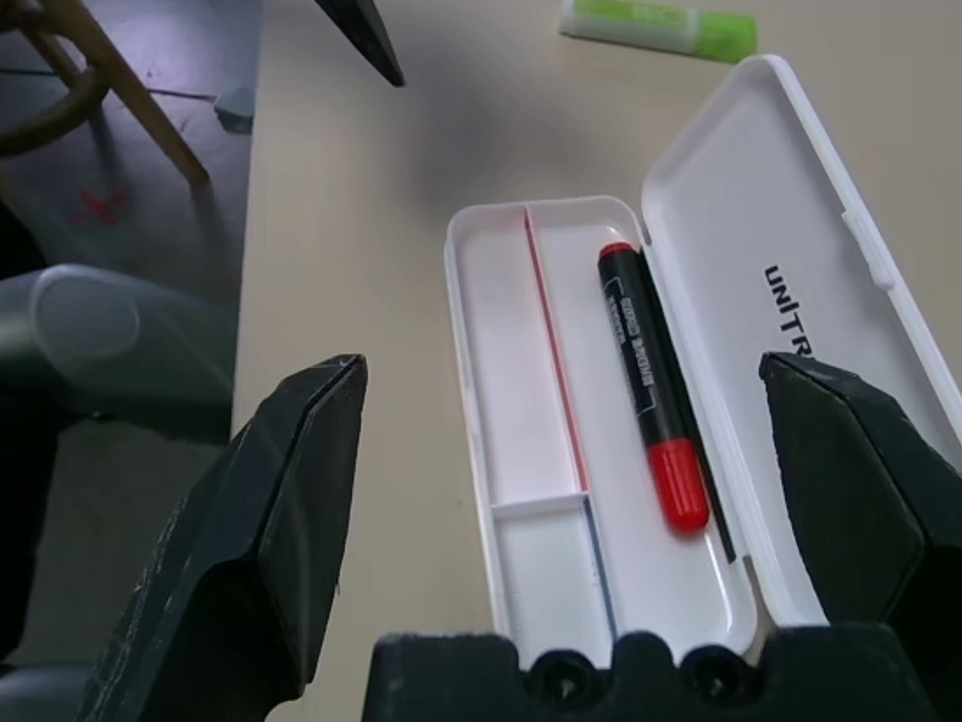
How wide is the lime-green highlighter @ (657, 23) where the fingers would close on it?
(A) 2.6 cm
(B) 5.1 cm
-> A
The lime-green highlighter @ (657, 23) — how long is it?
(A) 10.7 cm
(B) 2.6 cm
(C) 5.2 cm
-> A
